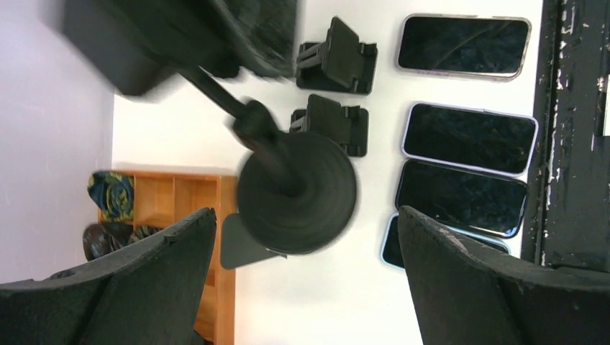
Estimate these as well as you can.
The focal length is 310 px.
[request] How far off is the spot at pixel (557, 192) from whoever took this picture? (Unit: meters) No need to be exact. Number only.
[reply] 0.37
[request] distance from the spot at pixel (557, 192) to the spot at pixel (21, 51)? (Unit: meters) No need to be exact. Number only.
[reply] 0.78
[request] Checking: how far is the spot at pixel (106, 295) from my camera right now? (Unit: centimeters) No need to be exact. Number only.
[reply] 7
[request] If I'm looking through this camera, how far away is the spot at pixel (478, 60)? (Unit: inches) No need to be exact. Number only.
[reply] 15
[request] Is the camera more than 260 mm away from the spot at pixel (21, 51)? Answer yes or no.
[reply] yes
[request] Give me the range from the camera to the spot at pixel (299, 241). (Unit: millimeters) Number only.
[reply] 264
